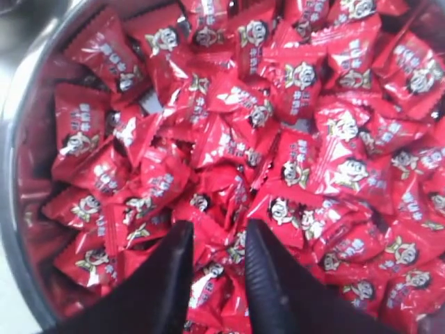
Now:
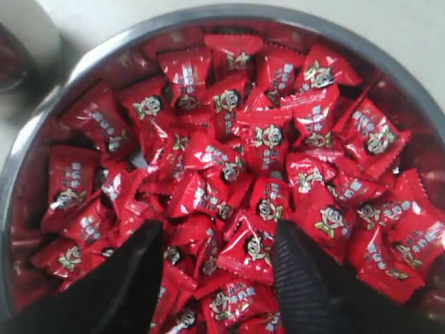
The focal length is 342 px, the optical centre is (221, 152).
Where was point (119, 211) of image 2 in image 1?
[135, 159]
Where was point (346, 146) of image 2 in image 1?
[385, 86]
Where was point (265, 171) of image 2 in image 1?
[293, 117]
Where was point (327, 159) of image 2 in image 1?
[361, 103]
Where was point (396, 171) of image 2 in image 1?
[435, 115]
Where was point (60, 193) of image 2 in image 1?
[69, 137]
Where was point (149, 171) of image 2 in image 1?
[165, 115]
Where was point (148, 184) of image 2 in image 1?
[165, 128]
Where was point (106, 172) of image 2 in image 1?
[117, 115]
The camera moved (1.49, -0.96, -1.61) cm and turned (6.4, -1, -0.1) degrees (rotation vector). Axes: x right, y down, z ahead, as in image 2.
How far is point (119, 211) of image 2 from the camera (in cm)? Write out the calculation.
In image 1: (135, 159)
Lens distortion: small
With the camera's turn undone = (135, 159) rotated by (-6.4, 1, 0.1) degrees = (141, 197)
Disparity in x = 141 - 119 = 22 px
Pixels from centre = 141 - 221 = -80 px
Depth = (focal length * move right - pixels from centre * move ahead) / disparity = (342 * 1.49 - (-80) * (-1.61)) / 22 = (509.58 - 128.8) / 22 = 380.78 / 22 = 17.3 cm
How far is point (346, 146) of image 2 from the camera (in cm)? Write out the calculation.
In image 1: (385, 86)
Lens distortion: small
With the camera's turn undone = (385, 86) rotated by (-6.4, 1, 0.1) degrees = (390, 125)
Disparity in x = 390 - 346 = 44 px
Pixels from centre = 390 - 221 = 169 px
Depth = (focal length * move right - pixels from centre * move ahead) / disparity = (342 * 1.49 - 169 * (-1.61)) / 44 = (509.58 - (-272.09)) / 44 = 781.67 / 44 = 17.8 cm
